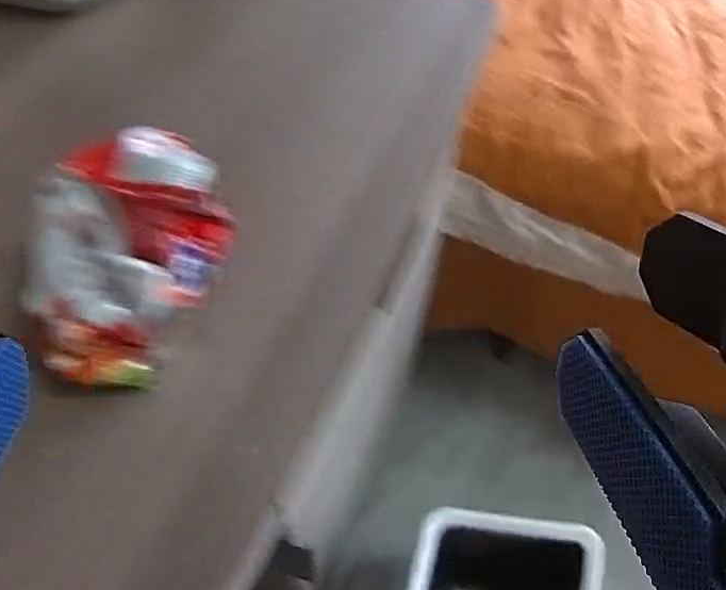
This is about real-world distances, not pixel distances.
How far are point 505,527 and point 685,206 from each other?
16.31 inches

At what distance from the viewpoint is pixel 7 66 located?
353 millimetres

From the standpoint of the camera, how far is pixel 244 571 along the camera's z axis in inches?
8.24

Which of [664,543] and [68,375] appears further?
[68,375]

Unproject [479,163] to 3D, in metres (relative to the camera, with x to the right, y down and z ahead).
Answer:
(0.137, -0.149, 0.747)

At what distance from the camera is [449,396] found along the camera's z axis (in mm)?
1120

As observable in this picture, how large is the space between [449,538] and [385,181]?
1.886 ft

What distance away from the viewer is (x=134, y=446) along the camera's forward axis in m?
0.226

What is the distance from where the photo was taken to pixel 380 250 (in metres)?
0.284

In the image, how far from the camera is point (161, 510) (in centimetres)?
21.3

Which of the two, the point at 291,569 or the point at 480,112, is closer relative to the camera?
the point at 291,569

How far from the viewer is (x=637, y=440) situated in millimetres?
90

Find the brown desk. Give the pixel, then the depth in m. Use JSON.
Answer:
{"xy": [177, 111], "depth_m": 0.332}

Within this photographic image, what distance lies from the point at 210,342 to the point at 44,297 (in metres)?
0.067

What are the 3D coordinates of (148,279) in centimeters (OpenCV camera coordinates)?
(-7.6, -0.4, 22.7)

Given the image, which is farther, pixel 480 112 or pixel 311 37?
pixel 480 112

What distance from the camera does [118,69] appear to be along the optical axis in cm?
35.2

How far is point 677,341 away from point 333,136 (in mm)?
683
